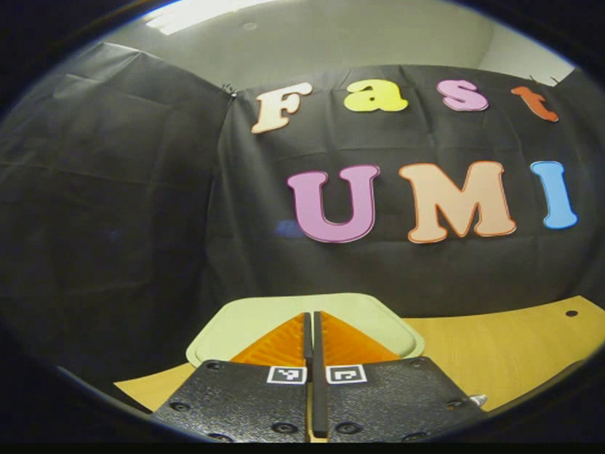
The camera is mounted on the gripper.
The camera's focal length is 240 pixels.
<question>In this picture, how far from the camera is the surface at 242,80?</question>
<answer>1.066 metres</answer>
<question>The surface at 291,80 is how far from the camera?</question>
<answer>0.870 metres</answer>
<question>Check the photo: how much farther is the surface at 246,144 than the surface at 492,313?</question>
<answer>0.363 metres</answer>
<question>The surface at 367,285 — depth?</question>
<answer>0.704 metres</answer>
